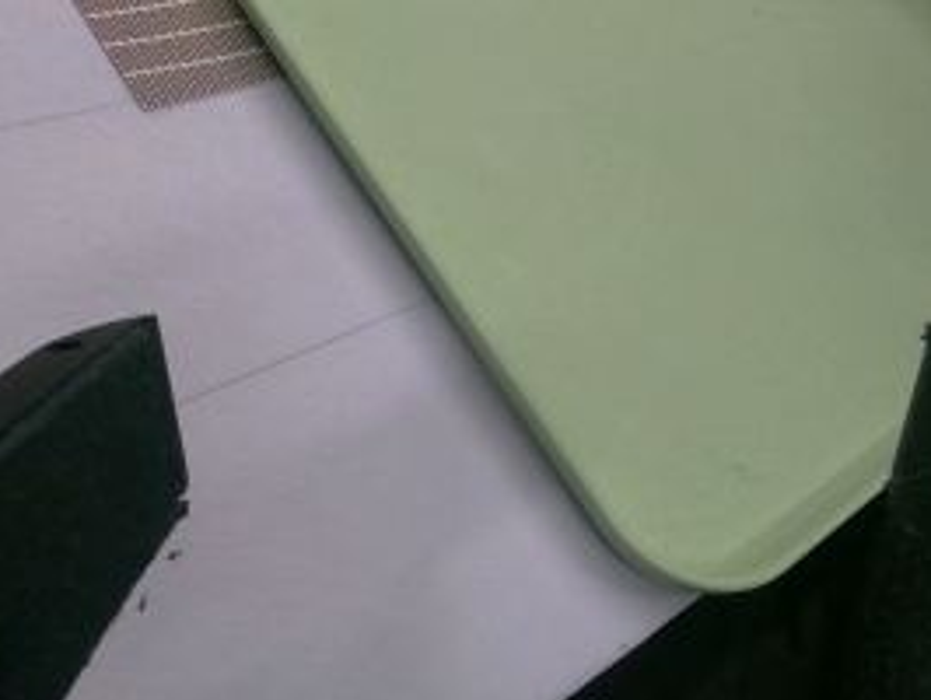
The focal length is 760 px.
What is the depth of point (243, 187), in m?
0.213
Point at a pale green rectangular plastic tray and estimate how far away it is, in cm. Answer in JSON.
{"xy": [705, 187], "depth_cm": 26.3}
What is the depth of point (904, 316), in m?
0.264
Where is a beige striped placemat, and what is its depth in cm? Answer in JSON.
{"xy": [183, 47], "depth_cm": 22.8}
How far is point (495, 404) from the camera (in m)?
0.207
